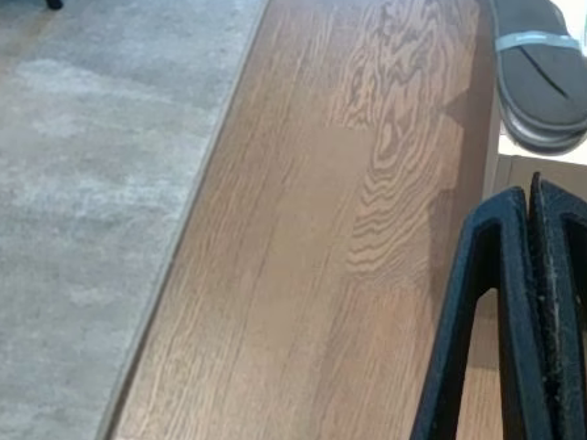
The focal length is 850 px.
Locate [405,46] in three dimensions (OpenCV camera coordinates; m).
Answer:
(0.222, -0.343, 1.658)

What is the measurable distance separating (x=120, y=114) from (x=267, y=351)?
0.55 metres

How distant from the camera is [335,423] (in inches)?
47.32

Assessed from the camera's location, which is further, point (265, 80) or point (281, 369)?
point (265, 80)

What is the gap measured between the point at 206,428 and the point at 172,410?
58 mm

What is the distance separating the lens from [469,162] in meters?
1.48

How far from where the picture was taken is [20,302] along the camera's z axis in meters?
1.36

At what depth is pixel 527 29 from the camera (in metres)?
1.03

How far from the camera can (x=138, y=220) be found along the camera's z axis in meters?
1.44

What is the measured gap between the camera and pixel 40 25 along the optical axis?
172.7 cm

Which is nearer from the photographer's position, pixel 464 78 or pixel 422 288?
pixel 422 288

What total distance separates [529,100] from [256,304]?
56.5 centimetres

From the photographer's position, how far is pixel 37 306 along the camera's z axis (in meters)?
1.35

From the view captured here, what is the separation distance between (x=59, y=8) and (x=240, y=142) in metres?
0.50

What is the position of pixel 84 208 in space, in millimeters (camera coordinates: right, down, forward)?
(-329, -19, 1459)

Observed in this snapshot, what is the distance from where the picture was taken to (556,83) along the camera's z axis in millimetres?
967

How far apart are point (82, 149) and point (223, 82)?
0.28 metres

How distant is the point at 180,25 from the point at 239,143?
1.083 feet

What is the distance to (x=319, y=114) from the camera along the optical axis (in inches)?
61.46

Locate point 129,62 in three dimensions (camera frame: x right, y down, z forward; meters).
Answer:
(-0.294, -0.293, 1.658)
